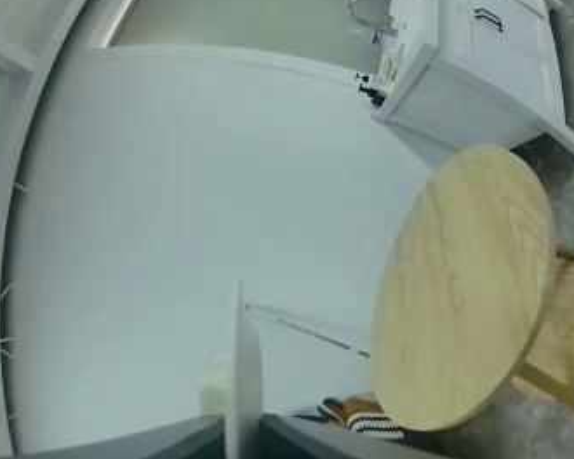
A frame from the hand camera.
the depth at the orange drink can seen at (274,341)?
I can't spot any orange drink can.
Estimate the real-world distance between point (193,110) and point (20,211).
120.0 cm
